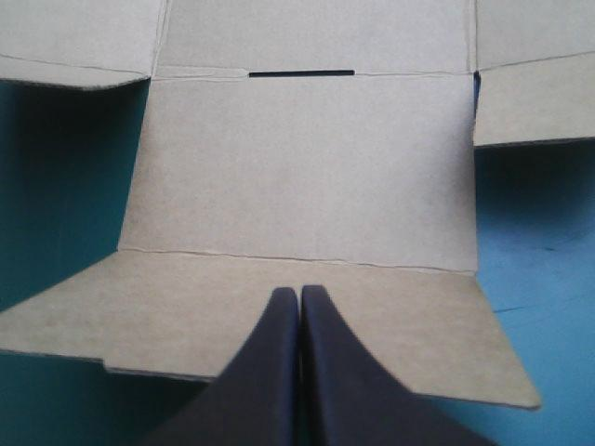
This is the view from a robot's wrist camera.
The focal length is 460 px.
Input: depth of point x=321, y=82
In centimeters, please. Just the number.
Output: 23.8
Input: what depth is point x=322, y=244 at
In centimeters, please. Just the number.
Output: 21.4
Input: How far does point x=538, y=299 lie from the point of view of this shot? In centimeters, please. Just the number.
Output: 19.0
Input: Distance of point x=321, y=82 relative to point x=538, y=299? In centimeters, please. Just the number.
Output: 14.2
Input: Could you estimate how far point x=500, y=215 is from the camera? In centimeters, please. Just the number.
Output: 20.3
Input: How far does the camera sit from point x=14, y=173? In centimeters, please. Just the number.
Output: 25.4
